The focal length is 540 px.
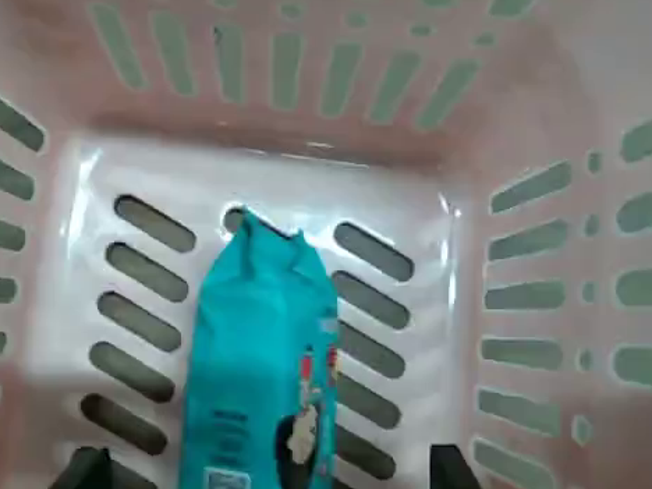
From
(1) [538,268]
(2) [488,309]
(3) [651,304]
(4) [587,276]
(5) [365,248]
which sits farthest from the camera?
(5) [365,248]

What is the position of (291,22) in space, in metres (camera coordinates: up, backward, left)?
(0.057, -0.141, 0.009)

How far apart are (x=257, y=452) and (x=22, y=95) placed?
126 mm

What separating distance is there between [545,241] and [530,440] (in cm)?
5.5

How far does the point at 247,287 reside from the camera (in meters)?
0.149

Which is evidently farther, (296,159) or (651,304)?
(296,159)

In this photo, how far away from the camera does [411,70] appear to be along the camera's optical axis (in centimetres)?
15.7

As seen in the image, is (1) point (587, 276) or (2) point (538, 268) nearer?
(1) point (587, 276)

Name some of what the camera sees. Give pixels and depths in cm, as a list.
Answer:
- teal packet (255,414): 14.2 cm

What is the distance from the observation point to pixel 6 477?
17.2 centimetres

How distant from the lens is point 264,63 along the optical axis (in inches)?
6.31

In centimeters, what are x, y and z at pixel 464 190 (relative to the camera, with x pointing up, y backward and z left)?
(2.0, -20.1, -5.1)

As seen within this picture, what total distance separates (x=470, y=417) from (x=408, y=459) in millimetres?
29

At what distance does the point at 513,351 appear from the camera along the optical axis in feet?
0.529

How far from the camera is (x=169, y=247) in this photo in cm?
19.6

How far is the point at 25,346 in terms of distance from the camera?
0.584 feet

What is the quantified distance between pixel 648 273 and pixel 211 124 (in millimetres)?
146

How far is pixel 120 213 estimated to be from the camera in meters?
0.196
